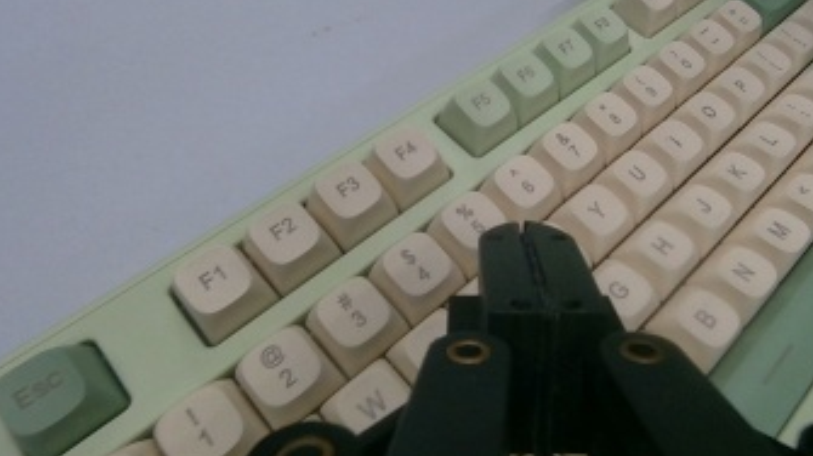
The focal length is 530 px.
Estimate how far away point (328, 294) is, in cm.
12.1
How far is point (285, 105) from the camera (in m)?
0.20
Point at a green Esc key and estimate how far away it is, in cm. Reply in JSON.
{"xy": [59, 394], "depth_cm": 10.5}
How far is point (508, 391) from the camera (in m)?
0.06
